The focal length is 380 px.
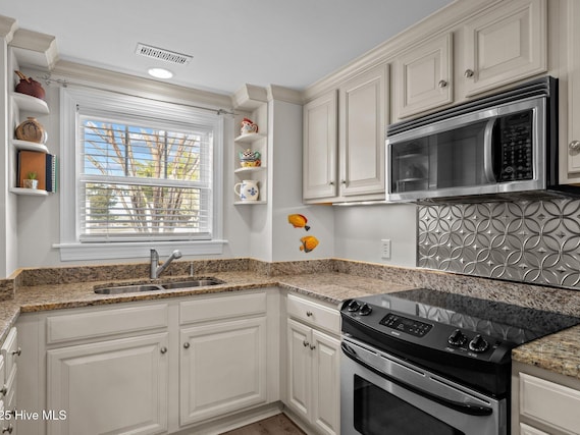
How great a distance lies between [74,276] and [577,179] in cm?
269

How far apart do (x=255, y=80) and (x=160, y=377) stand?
6.44 feet

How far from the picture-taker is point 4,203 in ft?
6.37

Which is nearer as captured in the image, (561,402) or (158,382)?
(561,402)

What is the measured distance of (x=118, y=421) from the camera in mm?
1988

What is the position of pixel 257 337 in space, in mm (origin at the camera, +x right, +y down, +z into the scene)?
(-203, 752, 2387)

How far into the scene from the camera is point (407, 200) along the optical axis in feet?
6.21

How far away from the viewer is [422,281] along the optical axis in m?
2.23

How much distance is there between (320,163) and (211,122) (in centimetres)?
94

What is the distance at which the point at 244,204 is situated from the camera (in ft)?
9.92

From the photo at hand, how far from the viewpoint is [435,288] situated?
84.3 inches

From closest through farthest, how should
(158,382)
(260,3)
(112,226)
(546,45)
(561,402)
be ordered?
(561,402), (546,45), (260,3), (158,382), (112,226)

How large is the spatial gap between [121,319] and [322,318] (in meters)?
1.05

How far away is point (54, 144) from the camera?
7.94ft

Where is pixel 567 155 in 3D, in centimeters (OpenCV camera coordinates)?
(101, -23, 136)

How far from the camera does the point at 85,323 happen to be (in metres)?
1.91

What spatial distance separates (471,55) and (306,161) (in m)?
1.36

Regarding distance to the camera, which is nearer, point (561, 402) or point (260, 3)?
point (561, 402)

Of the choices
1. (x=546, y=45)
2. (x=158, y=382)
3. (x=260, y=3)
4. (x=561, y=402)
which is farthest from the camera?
(x=158, y=382)

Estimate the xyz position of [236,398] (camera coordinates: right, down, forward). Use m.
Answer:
(-0.32, 1.10, 2.33)

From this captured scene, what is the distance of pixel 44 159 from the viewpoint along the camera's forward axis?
2.23m

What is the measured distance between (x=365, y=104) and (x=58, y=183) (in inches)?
77.3

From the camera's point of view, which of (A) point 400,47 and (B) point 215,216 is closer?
(A) point 400,47
